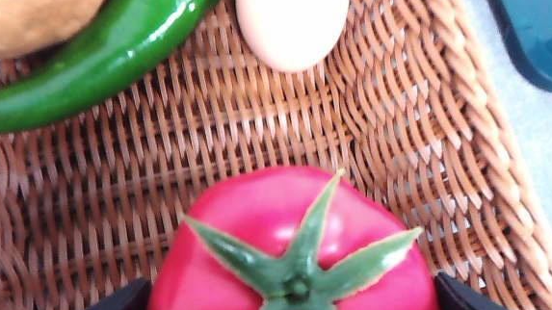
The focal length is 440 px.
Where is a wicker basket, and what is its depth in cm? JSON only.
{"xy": [392, 124], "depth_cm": 16.8}
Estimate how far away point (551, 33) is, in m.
0.23
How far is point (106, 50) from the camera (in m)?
0.15
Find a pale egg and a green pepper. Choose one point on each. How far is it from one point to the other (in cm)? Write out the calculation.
Pale egg: at (291, 4), depth ≈ 16.0 cm
Green pepper: at (114, 42), depth ≈ 15.7 cm
Difference across the image ≈ 6.5 cm
Depth difference = 16.0 - 15.7 = 0.3 cm
Distance = √(difference across the image² + depth difference²) = √(6.5² + 0.3²) = 6.5 cm
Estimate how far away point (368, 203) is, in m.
0.11
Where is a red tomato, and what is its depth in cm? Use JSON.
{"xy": [296, 308], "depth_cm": 9.5}
